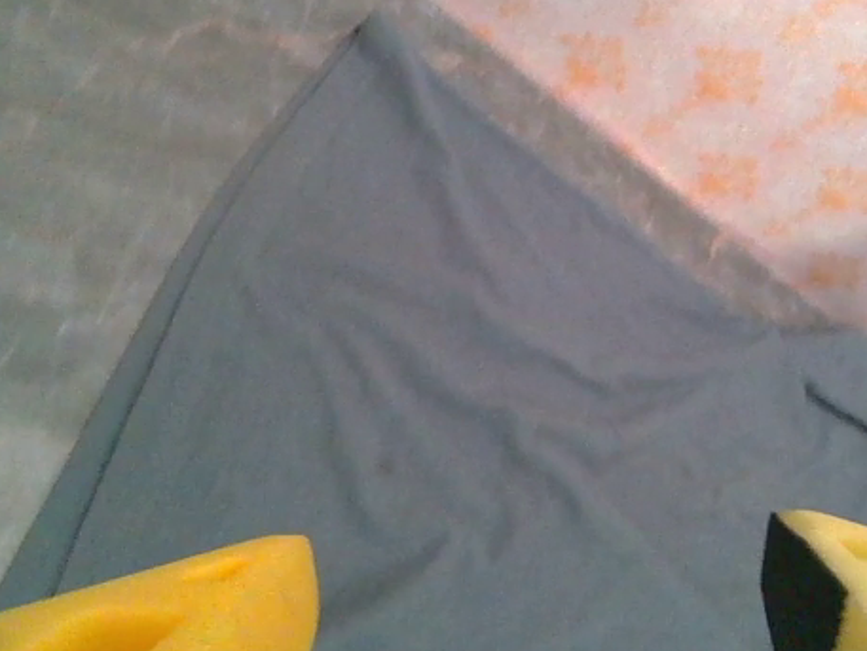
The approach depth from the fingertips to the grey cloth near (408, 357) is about 10 inches.
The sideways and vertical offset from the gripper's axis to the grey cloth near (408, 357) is 3 inches left and 5 inches down.
